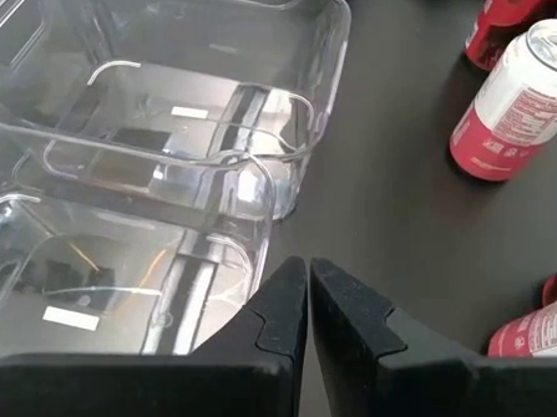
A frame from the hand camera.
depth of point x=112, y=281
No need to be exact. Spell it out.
Thirty centimetres
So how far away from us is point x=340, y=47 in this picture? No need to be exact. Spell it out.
Twenty-nine centimetres
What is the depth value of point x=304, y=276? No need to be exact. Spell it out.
Nine centimetres
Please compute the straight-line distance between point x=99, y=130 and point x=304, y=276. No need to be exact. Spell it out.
Thirty-four centimetres
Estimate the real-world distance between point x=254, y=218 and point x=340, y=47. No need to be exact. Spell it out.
Fourteen centimetres
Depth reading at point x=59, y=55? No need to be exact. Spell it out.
Thirty-five centimetres
